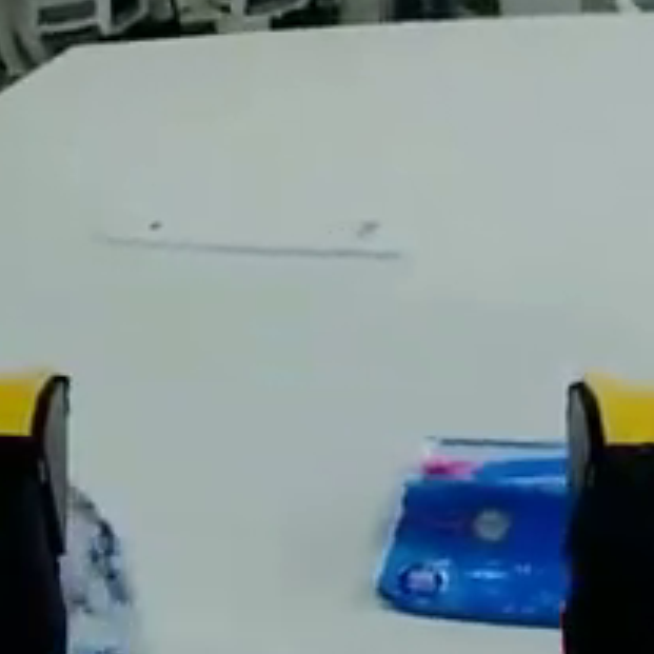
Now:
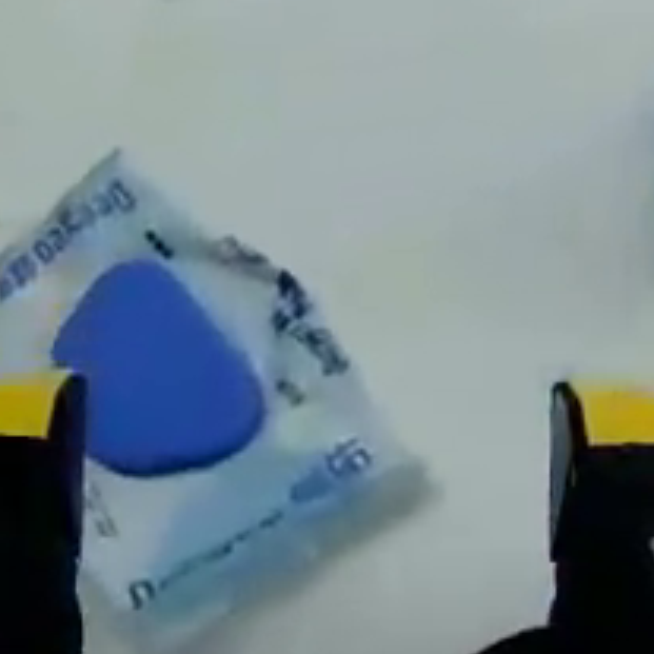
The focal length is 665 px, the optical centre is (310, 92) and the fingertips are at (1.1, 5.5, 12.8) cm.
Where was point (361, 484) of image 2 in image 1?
out of view
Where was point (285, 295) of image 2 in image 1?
[102, 538]
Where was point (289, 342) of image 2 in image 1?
[94, 573]
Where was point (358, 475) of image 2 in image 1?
out of view
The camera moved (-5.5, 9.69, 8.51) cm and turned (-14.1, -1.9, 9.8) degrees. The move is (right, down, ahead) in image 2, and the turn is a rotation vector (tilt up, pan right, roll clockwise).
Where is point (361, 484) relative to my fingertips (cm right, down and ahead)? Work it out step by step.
Same point in image 1: out of view, so can't triangulate
Depth ≈ 17.3 cm
Right of the camera ≈ 1.5 cm
Down from the camera ≈ 11.7 cm
From the fingertips = (right, down, depth) - fingertips = (1.5, 11.7, 17.3) - (1.1, 5.5, 12.8) = (0.4, 6.2, 4.5) cm
If I closed now, would that point be between the fingertips? no
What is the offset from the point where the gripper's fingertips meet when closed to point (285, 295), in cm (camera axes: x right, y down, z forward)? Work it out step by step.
Same point in image 1: (102, 538)
Lens distortion: too large to triangulate
Depth ≈ 24.7 cm
Right of the camera ≈ -1.0 cm
Down from the camera ≈ 7.8 cm
From the fingertips = (right, down, depth) - fingertips = (-1.0, 7.8, 24.7) - (1.1, 5.5, 12.8) = (-2.1, 2.3, 11.9) cm
If I closed now, would that point be between the fingertips? no
